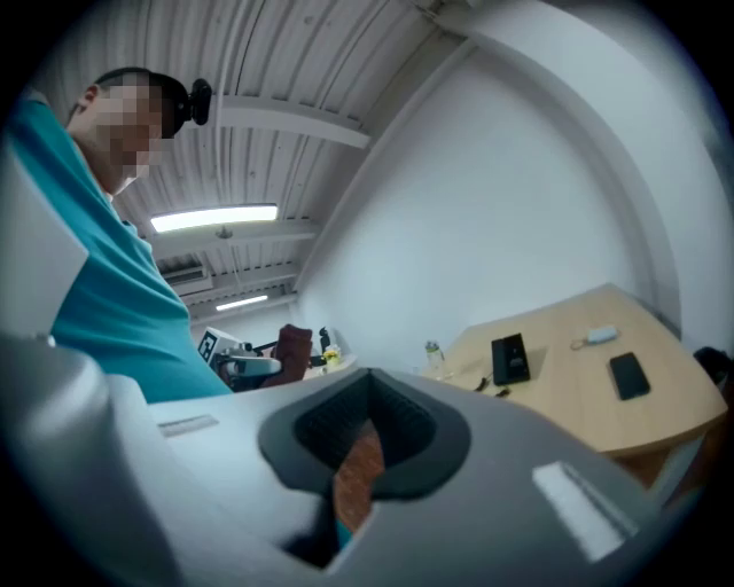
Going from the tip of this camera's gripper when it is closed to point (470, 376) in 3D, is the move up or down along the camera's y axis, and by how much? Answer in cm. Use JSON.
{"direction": "down", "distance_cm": 29.1}

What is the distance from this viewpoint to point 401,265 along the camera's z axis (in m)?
1.552

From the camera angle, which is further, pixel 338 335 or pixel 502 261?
pixel 338 335

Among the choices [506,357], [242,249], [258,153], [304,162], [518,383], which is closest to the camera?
[518,383]

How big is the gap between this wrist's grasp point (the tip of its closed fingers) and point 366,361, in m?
2.542

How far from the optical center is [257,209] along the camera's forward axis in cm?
134.2

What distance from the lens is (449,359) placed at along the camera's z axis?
826 mm

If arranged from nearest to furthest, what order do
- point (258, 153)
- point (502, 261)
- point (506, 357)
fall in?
point (506, 357) → point (502, 261) → point (258, 153)

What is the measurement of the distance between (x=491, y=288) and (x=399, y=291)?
2.697ft

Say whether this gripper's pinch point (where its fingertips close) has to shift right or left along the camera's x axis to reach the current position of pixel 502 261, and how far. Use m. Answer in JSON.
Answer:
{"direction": "right", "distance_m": 0.853}

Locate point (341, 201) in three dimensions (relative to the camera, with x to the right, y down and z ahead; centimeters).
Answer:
(-31.0, -102.9, 189.3)

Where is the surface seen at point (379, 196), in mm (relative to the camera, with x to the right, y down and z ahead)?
(110, -892, 1555)

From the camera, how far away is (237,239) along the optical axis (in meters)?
1.863

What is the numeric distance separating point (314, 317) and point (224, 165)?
2.915 meters

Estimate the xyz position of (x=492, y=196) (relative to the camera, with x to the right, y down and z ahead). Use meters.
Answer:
(0.777, -0.575, 0.866)

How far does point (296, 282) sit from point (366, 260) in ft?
8.139

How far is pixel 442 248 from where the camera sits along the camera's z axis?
122.0 cm

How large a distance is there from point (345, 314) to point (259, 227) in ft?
5.686

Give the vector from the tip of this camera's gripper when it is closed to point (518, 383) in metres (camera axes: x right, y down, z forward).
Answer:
(0.462, 0.232, 0.277)

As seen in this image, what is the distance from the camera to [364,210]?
1757 mm

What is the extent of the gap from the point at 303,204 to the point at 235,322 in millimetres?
3548

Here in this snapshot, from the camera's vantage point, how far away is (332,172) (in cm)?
186.6

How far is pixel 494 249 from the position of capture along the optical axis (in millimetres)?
939

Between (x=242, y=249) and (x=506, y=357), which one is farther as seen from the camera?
(x=242, y=249)

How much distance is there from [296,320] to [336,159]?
3899mm

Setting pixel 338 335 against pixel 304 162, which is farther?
pixel 338 335

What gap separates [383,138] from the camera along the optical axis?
123.8 cm
